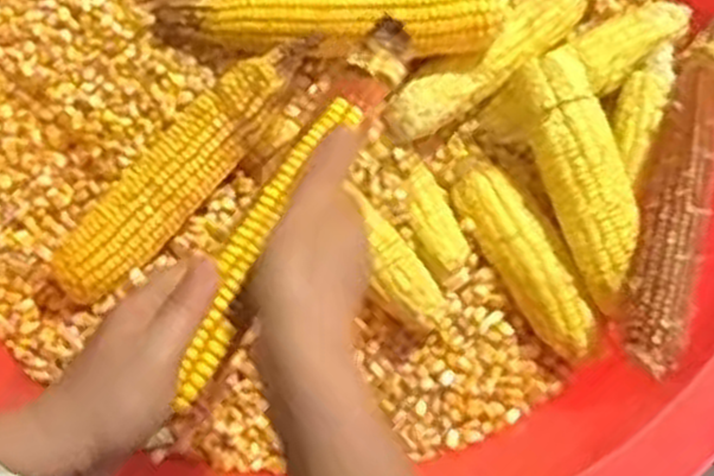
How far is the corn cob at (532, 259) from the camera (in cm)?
64.1
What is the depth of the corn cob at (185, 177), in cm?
65.0
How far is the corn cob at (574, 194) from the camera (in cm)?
62.4
